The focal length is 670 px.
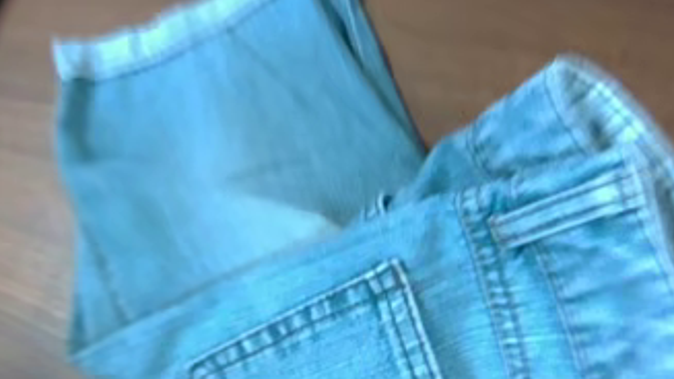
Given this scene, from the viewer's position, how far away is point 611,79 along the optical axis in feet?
1.207

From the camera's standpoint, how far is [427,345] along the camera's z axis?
258 mm

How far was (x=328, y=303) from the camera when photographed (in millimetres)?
270

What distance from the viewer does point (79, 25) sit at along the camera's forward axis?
515 millimetres

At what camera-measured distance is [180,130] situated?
43.6 centimetres

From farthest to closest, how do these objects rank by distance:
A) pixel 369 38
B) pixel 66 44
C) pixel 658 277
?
pixel 66 44 > pixel 369 38 > pixel 658 277

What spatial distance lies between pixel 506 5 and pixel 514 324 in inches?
8.74

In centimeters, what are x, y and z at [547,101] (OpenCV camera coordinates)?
(8.4, -3.5, 27.9)

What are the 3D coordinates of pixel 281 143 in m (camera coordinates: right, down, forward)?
(-0.035, -0.028, 0.409)

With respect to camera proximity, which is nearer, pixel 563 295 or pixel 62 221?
pixel 563 295

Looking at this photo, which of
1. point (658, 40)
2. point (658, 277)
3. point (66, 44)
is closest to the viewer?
point (658, 277)

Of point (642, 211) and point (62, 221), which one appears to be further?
point (62, 221)

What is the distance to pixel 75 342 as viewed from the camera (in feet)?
1.241

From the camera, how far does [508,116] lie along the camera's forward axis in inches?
11.37

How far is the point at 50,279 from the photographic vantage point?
412 millimetres

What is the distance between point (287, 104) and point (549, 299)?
8.61 inches

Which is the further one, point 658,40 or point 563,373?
point 658,40

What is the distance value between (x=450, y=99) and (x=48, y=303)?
0.900ft

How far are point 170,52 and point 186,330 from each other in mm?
233

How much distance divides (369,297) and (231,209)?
0.155 m

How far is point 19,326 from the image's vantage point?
15.83 inches

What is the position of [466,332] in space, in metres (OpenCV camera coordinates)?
(0.049, 0.055, 0.259)

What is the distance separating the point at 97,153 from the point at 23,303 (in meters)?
0.109
